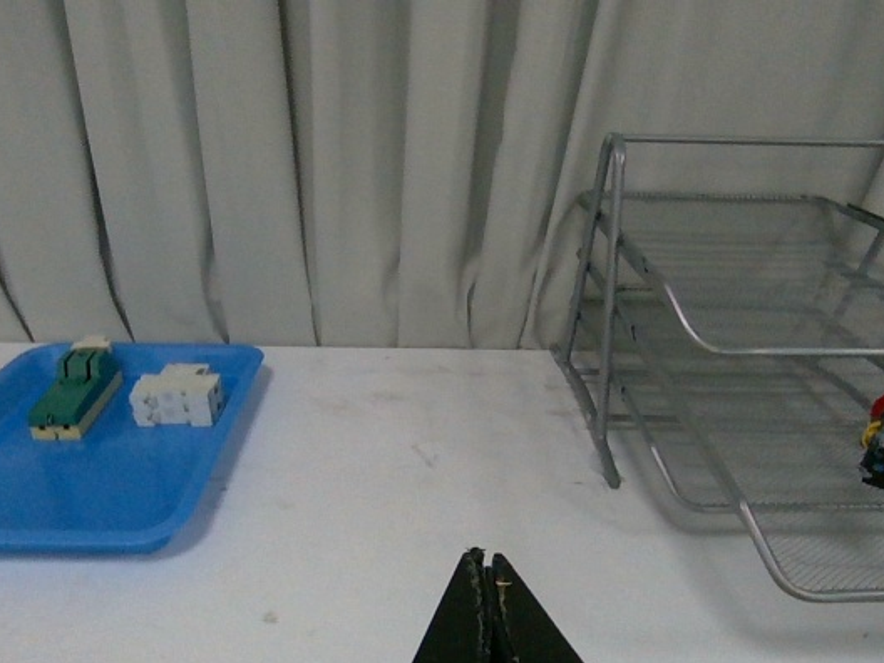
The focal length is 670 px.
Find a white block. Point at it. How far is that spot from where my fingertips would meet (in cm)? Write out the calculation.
Where the fingertips would meet: pixel (471, 552), depth ≈ 10.2 cm
White block: pixel (174, 395), depth ≈ 62.8 cm
Ahead = object depth - fingertip depth = 62.8 - 10.2 = 52.6 cm
Right of the fingertips ≈ -23.3 cm
Down from the fingertips ≈ -3.6 cm
Straight-line distance = √(ahead² + right² + down²) = √(52.6² + (-23.3)² + (-3.6)²) = 57.6 cm
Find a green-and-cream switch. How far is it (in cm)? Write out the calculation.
Pixel: (76, 389)
Edge pixels: (54, 381), (101, 413)
Span in the image = √((101 - 54)² + (413 - 381)²) = 57 px
True span ≈ 5.6 cm
Distance = focal length · true span / span in the image = 670 · 5.6 / 57 = 65.8 cm
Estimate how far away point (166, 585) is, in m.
0.463
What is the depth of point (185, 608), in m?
0.445
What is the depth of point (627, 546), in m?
0.501
